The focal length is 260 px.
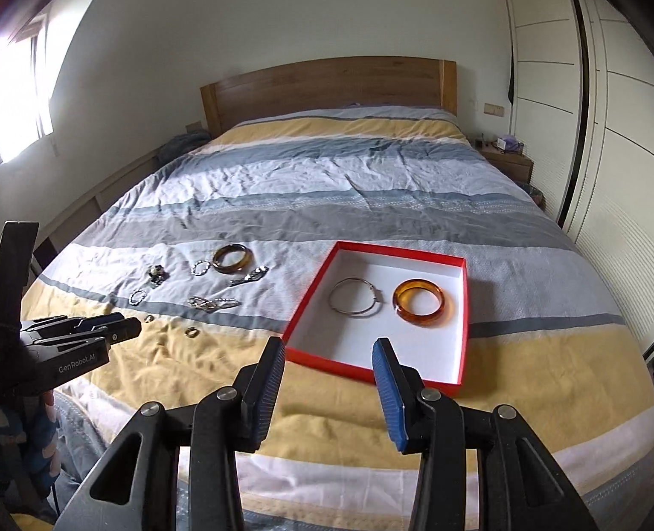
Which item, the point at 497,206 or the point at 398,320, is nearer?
the point at 398,320

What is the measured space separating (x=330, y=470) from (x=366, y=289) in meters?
0.254

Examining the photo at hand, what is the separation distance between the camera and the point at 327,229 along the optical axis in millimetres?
523

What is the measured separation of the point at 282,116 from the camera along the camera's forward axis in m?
1.409

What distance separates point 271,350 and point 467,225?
51.3cm

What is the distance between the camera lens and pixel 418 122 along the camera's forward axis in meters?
1.245

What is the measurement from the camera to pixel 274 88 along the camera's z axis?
1.532 m

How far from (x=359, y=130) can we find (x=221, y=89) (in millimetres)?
1198

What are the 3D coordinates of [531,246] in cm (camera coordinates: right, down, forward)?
(41.5, -4.5, 41.6)

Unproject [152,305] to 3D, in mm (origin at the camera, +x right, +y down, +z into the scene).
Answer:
(-319, 69, 398)

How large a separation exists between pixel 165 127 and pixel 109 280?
1915 mm

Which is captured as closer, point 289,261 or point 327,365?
point 327,365

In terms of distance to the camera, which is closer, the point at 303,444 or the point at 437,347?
the point at 303,444

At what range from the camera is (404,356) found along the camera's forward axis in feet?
0.959

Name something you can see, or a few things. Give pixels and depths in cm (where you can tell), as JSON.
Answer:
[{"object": "thin silver bangle", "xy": [356, 296]}, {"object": "amber bangle", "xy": [421, 307]}, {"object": "red box", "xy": [463, 324], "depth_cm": 28.2}]

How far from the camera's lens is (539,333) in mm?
267

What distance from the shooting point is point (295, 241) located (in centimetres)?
49.7

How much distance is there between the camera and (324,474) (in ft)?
0.627
